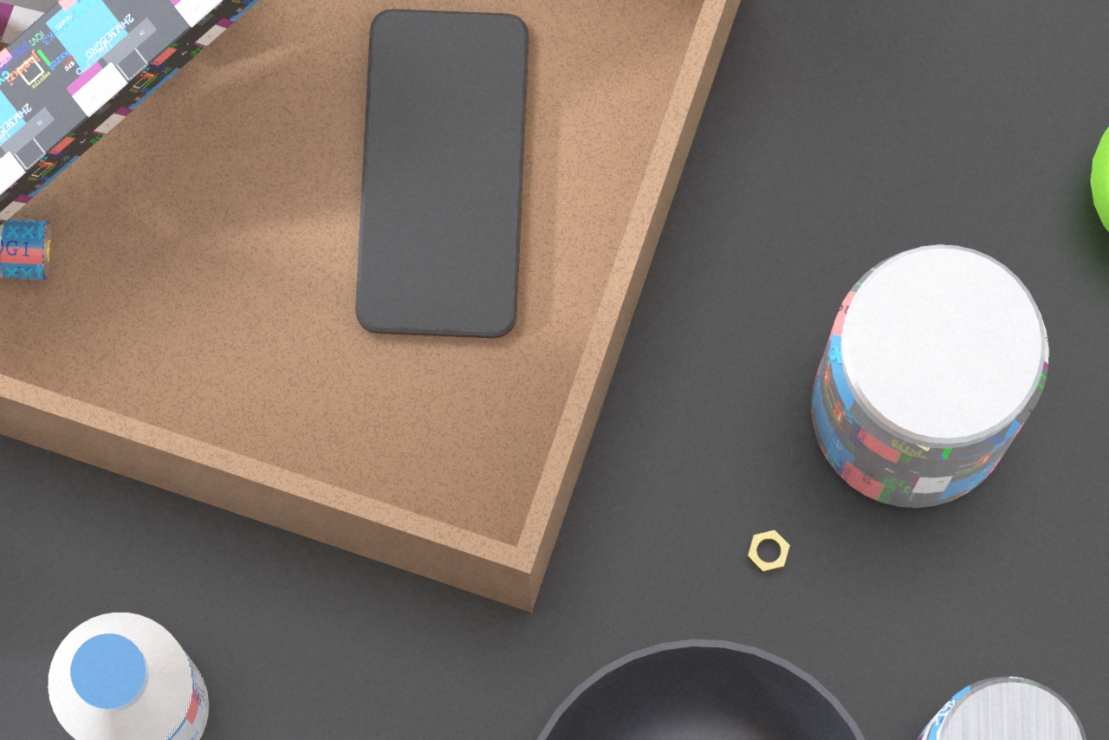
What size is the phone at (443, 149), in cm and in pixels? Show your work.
Physical span ≈ 14.6 cm
Edges: (435, 336), (449, 11)
Apparent span = √((449 - 435)² + (336 - 11)²) = 325 px
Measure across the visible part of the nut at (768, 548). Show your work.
Physical span ≈ 1.9 cm
Edges: (762, 573), (774, 530)
Apparent span = √((774 - 762)² + (573 - 530)²) = 45 px
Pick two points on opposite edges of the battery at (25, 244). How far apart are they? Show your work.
Physical span ≈ 2.5 cm
Edges: (25, 219), (25, 278)
Apparent span = 278 - 219 = 59 px
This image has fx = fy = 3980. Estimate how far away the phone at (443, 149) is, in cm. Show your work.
Depth = focal length × physical span / apparent span = 3980 × 14.6 / 325 = 178.8 cm
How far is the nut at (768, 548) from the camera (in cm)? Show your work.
Depth = focal length × physical span / apparent span = 3980 × 1.9 / 45 = 168.0 cm
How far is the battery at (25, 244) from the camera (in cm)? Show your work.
Depth = focal length × physical span / apparent span = 3980 × 2.5 / 59 = 168.6 cm
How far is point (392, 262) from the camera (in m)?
1.73
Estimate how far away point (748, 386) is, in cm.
173.2
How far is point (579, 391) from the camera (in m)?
1.61
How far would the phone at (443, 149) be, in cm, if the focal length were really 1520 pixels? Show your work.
Depth = focal length × physical span / apparent span = 1520 × 14.6 / 325 = 68.3 cm
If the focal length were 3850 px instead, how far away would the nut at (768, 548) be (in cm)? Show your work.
Depth = focal length × physical span / apparent span = 3850 × 1.9 / 45 = 162.6 cm
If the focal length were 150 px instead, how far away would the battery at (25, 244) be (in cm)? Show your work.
Depth = focal length × physical span / apparent span = 150 × 2.5 / 59 = 6.4 cm
